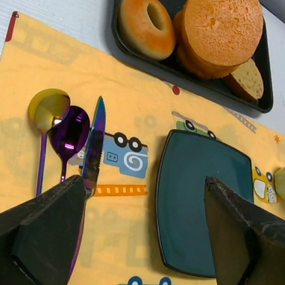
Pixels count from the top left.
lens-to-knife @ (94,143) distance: 33.0 centimeters
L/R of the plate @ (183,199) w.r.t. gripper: right
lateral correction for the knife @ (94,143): left
